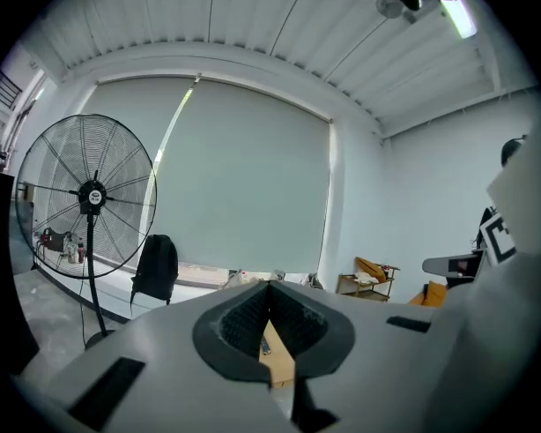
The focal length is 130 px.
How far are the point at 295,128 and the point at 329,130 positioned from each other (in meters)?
0.564

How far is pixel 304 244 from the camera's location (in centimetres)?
133.2

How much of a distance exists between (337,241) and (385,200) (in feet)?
3.923

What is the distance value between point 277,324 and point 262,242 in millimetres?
1110

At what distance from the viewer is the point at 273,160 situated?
1246 millimetres

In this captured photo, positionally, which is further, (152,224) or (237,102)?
(237,102)

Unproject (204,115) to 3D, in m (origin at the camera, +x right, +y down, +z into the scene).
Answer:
(-0.630, -0.979, 1.034)

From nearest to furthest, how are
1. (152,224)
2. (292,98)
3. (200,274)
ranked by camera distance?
(152,224)
(200,274)
(292,98)

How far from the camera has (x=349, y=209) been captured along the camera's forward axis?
1.299m

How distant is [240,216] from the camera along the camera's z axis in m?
1.128

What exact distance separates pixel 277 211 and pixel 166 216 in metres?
0.962

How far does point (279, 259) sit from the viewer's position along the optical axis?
4.053ft

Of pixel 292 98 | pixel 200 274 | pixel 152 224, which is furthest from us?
pixel 292 98

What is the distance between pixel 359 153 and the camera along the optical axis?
1448 millimetres

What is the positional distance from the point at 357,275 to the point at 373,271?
6.74 inches

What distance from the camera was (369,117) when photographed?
1526 mm

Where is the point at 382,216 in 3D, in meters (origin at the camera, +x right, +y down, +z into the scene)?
(1.584, -0.004, 1.567)

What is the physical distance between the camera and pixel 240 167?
113.6 centimetres

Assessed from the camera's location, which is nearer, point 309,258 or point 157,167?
point 157,167

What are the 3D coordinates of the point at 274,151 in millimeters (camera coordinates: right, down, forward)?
(41, -652, 1254)

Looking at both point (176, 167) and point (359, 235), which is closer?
point (176, 167)

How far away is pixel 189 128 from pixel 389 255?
112.66 inches

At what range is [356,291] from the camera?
0.961m
